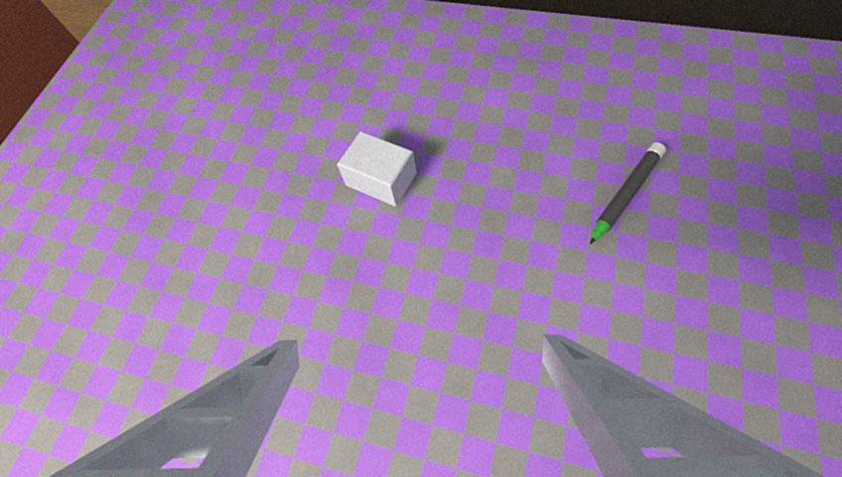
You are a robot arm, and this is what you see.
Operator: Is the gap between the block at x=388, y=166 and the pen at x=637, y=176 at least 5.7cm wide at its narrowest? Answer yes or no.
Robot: yes
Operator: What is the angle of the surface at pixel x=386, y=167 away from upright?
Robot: about 90°
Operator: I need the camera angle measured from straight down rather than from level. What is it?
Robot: about 26°
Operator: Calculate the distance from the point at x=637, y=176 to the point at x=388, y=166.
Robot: about 16.3cm
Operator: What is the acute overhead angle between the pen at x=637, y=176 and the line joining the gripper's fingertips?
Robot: about 50°
